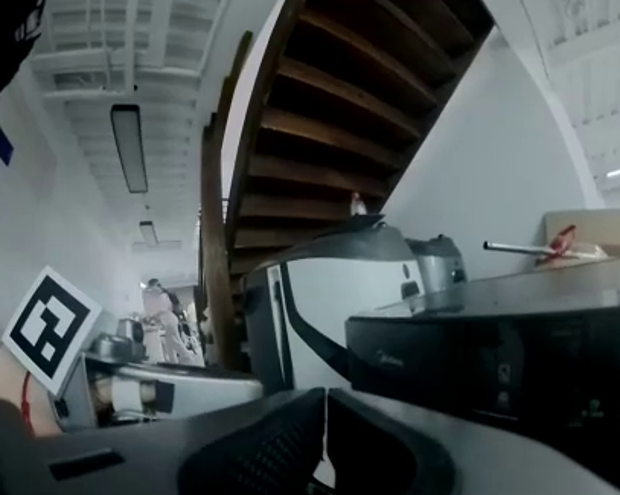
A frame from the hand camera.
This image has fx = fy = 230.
camera range to pixel (165, 206):
3.29 m
pixel (214, 157) vs the drawer @ (444, 357) nearer:
the drawer @ (444, 357)
pixel (501, 185) compared to pixel (285, 351), nearer:
pixel (285, 351)
pixel (498, 395) depth value:
0.14 m
depth at pixel (357, 87):
1.30 m
